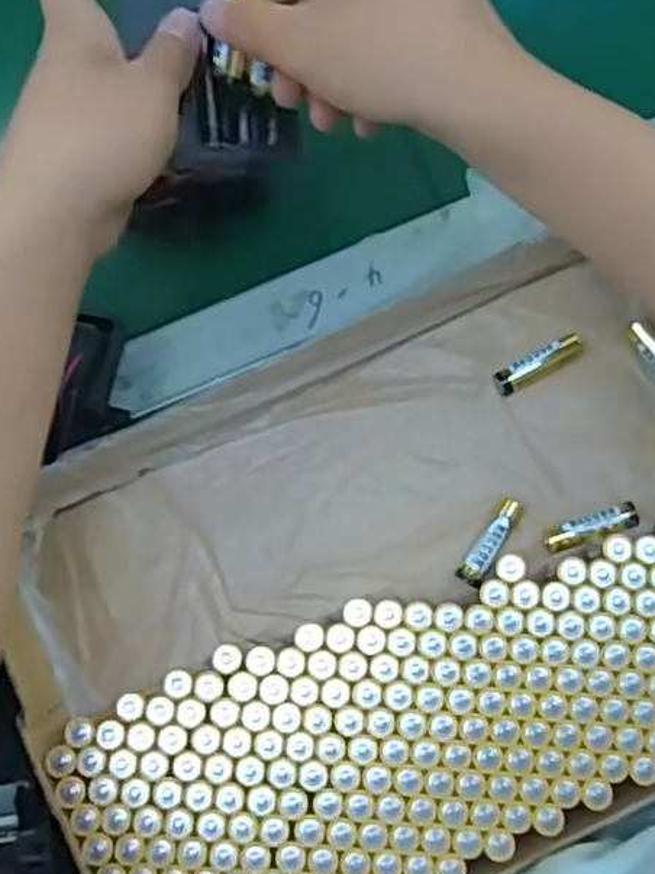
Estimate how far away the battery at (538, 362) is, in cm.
45.3
